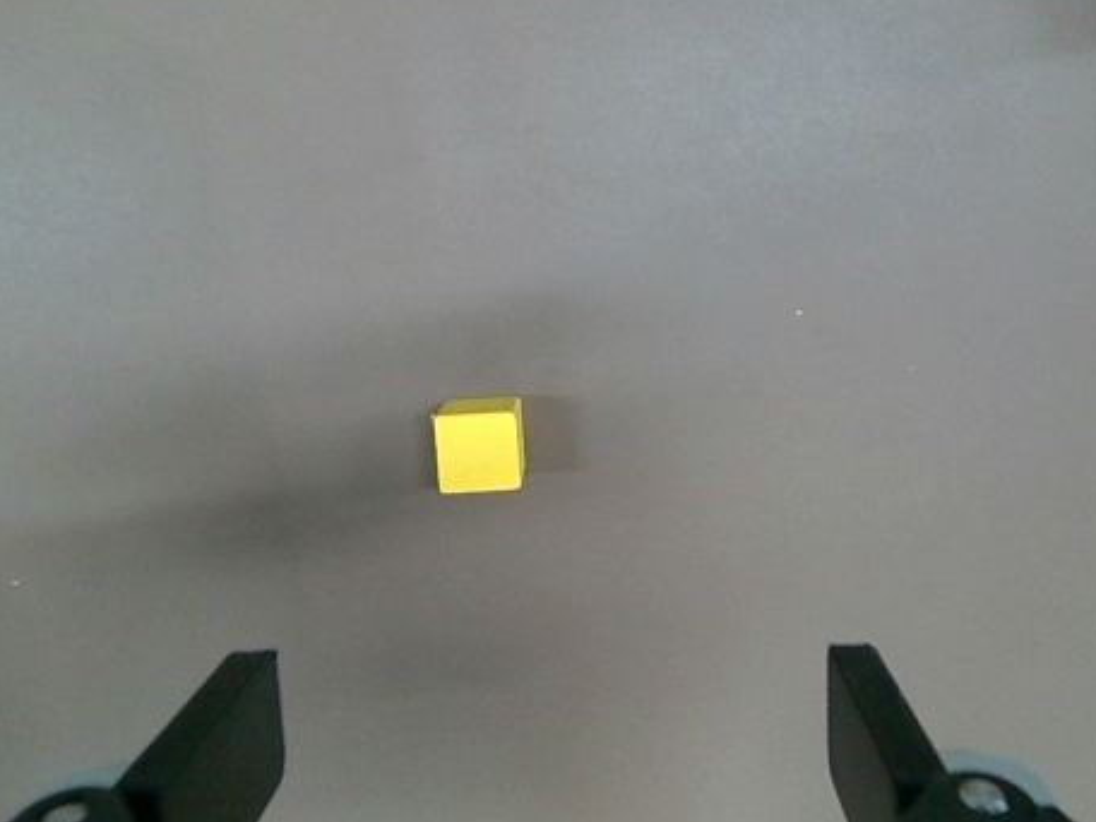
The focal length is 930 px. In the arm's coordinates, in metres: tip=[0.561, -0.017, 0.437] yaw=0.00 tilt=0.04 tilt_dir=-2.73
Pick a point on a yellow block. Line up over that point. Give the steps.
Yellow block: at (479, 448)
Going straight down, the gripper lands at: (620, 327)
Gap right in the image ≈ -0.084 m
Gap up in the image ≈ -0.066 m
Image right, in the arm's axes = (cos(yaw), sin(yaw)) = (cos(0.00), sin(0.00)) = (1.000, 0.000)
Image up, in the arm's axes = (-sin(yaw), cos(yaw)) = (0.000, 1.000)
Move = gap right · image right + gap up · image up = -0.084 · (1.000, 0.000) + (-0.066) · (0.000, 1.000) = (-0.084, -0.066) m
New position = tip + move = (0.561, -0.017) + (-0.084, -0.066) = (0.477, -0.083) m
Length of the move = √((-0.084)² + (-0.066)²) = 0.107 m
Lined up before the move (within 0.02 m)? 0.107 ≥ 0.02, so no
